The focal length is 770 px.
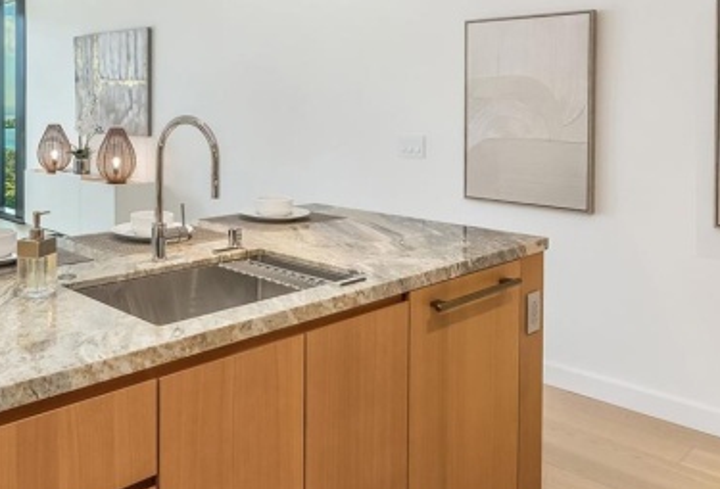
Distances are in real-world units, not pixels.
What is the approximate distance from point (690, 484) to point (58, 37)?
575cm

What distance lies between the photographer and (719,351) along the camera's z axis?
352cm

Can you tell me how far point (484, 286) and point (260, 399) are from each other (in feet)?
3.04

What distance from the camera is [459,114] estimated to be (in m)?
4.04

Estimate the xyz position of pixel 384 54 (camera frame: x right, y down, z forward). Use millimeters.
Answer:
(112, -1034, 4278)

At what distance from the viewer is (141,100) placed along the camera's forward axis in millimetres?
5605

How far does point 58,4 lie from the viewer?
21.1ft

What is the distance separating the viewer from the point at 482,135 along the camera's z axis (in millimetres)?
3938

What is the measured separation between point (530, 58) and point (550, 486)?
1.89 m

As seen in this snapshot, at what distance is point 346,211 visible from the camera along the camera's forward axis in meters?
3.12

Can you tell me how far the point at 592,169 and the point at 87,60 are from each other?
420cm

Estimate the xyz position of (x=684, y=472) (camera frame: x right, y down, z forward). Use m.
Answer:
(1.15, 0.83, 3.17)

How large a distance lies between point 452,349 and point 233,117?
10.8ft

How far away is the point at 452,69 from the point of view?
4040 millimetres

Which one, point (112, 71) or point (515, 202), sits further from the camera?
point (112, 71)

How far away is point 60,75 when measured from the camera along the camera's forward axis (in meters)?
6.46

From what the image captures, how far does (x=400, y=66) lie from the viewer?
4.23 metres

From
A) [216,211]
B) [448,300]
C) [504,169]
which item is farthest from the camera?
[216,211]

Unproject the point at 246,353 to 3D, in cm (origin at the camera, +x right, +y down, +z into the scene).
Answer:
(-23, 22, 152)

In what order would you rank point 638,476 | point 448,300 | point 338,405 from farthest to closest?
point 638,476 → point 448,300 → point 338,405

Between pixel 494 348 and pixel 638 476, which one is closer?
pixel 494 348

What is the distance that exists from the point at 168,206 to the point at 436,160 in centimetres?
232

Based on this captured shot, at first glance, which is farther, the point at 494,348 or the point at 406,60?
the point at 406,60
